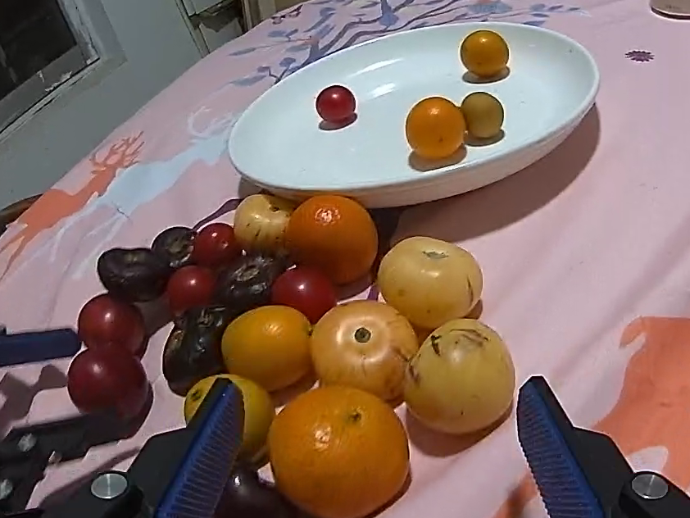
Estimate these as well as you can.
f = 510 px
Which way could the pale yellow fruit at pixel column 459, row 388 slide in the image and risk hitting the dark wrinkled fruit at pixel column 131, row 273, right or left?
left
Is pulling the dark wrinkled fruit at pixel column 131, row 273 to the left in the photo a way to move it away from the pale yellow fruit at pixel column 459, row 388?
yes
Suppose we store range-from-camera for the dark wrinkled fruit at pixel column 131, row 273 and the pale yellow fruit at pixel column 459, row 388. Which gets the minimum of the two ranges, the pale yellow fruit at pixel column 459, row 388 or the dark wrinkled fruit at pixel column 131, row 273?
the pale yellow fruit
